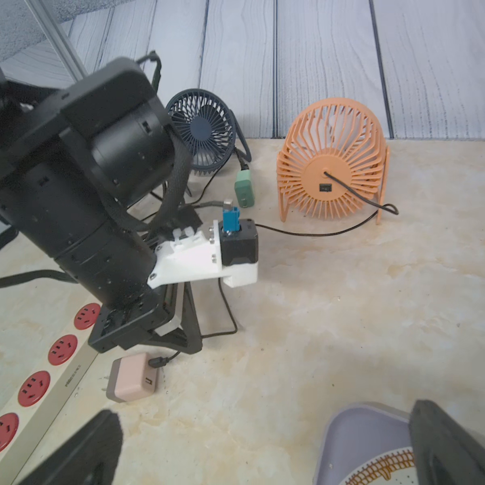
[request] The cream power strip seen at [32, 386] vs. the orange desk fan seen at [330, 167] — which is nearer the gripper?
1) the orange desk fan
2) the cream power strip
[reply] 1
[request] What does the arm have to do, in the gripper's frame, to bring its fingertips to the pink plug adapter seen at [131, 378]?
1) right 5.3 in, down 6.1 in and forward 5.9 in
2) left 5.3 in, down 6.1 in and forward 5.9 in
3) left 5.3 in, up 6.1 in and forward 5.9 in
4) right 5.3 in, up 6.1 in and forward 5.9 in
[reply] 2
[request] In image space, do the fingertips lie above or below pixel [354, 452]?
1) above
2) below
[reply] 1
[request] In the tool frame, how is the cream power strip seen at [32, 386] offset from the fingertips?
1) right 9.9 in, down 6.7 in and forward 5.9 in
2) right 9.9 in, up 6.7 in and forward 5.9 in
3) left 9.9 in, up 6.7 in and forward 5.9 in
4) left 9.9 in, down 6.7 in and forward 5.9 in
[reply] 4
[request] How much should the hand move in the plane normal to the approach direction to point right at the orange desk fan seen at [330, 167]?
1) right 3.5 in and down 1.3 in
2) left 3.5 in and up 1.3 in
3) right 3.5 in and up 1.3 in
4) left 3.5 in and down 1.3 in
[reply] 3
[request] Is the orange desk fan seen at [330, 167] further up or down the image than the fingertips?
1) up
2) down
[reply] 1
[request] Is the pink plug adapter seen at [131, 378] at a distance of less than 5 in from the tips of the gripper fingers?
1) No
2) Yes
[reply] 1
